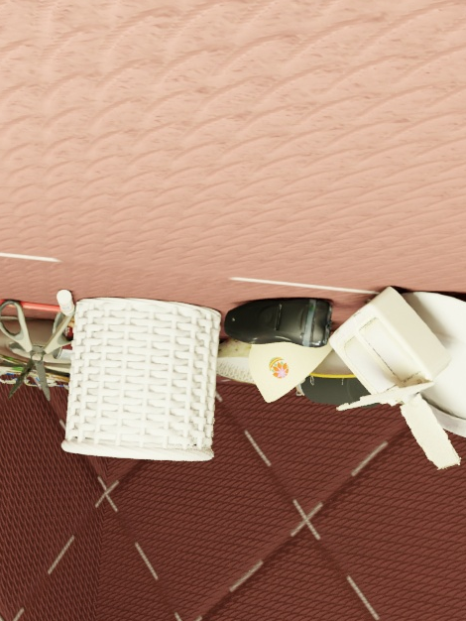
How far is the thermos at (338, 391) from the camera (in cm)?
128.8
